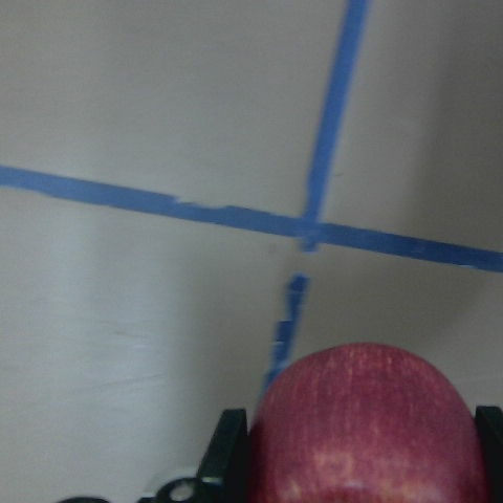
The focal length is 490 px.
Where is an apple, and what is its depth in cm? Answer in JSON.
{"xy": [362, 423], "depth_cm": 12.3}
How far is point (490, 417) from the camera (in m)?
0.142
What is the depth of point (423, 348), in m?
0.248
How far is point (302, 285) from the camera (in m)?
0.238
